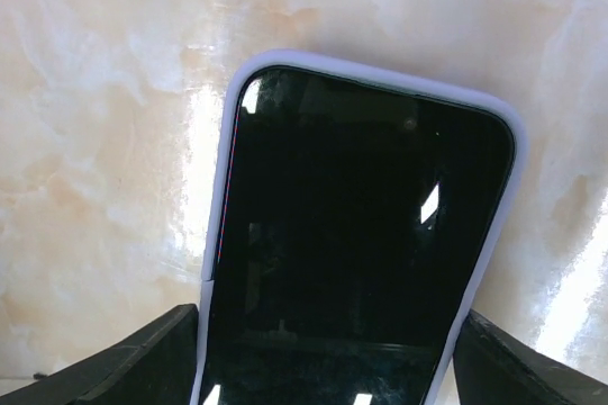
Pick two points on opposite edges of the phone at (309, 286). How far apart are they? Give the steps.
Physical size ≈ 7.4 cm
Opposite edges: (203, 265), (466, 319)
Size in the image = √((466 − 203)² + (319 − 265)²) = 268 px
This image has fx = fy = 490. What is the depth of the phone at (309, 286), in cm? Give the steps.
Distance = focal length × physical size ÷ size in the image = 490 × 7.4 ÷ 268 = 13.5 cm
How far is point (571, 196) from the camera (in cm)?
13.2
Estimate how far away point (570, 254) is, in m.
0.137
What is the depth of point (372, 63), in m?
0.132
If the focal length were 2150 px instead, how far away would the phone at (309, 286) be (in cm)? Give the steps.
Distance = focal length × physical size ÷ size in the image = 2150 × 7.4 ÷ 268 = 59.4 cm
